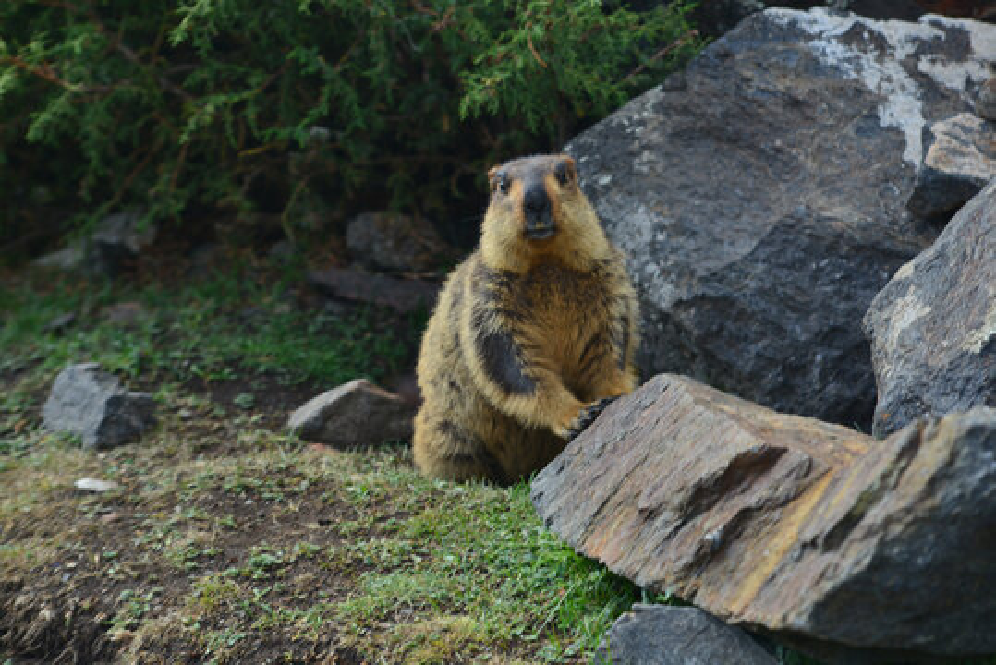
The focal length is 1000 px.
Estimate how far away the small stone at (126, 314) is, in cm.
787.1
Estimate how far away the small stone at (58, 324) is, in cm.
781.6
